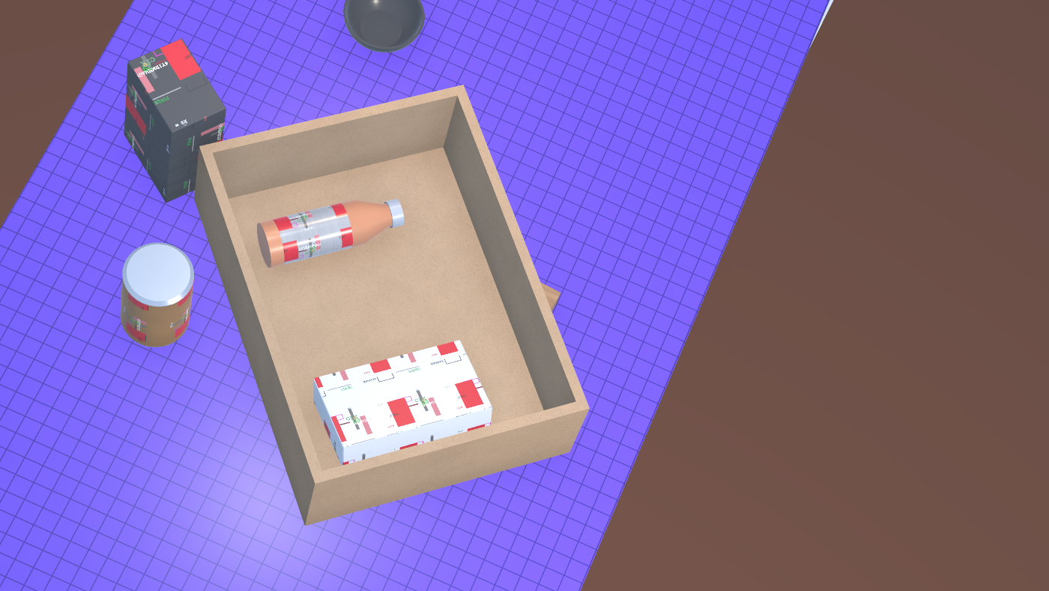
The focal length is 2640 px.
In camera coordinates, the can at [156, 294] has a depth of 2.73 metres.
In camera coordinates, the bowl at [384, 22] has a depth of 3.04 metres.
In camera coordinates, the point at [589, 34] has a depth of 3.08 metres.
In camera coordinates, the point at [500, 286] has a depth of 2.90 metres.
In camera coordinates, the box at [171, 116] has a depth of 2.76 metres.
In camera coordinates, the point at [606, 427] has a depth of 2.86 metres.
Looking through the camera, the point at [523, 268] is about 2.80 metres away.
